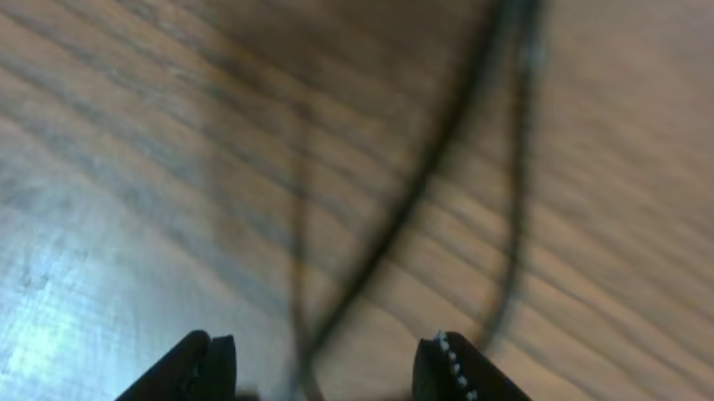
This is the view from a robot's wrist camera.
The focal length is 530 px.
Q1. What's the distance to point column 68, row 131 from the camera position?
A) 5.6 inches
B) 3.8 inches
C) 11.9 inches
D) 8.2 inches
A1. A) 5.6 inches

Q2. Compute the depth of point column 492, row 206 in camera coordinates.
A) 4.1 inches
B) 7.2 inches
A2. B) 7.2 inches

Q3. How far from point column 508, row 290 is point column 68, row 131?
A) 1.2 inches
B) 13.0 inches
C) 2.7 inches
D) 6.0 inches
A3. D) 6.0 inches

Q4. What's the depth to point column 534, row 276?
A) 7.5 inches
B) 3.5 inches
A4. A) 7.5 inches

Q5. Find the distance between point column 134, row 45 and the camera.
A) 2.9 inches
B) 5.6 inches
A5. B) 5.6 inches

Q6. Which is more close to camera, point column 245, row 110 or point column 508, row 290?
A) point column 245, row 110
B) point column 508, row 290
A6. A) point column 245, row 110

